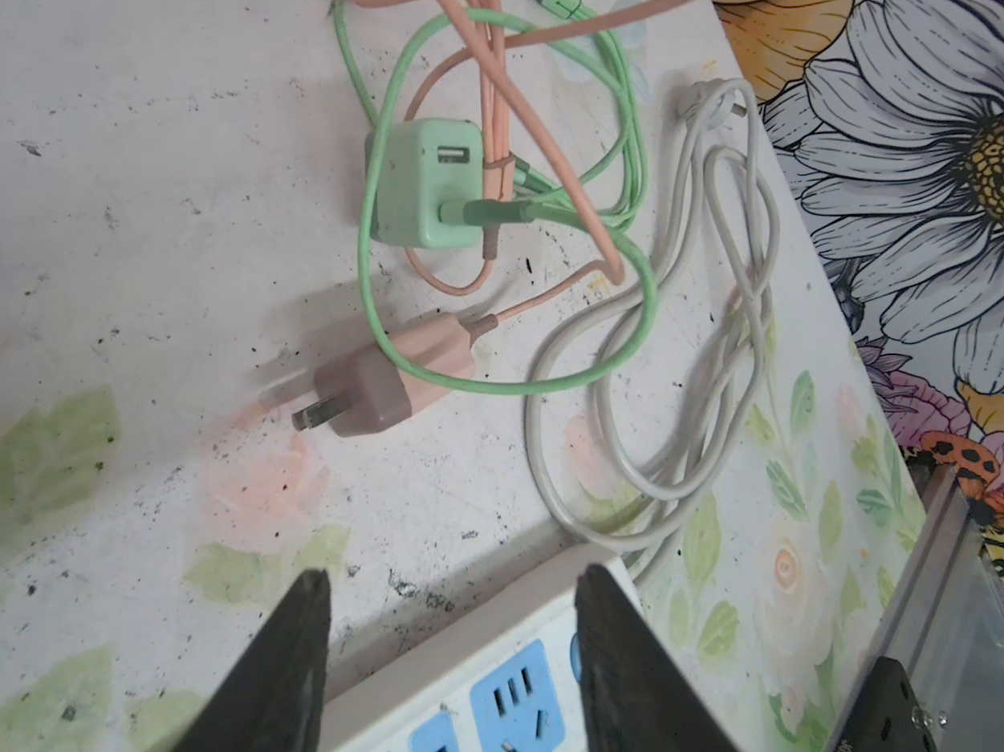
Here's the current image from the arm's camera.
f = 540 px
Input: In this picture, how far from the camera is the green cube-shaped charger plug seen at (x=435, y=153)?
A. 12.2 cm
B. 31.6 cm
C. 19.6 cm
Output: C
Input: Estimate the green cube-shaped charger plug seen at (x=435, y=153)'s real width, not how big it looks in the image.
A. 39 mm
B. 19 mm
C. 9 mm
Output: A
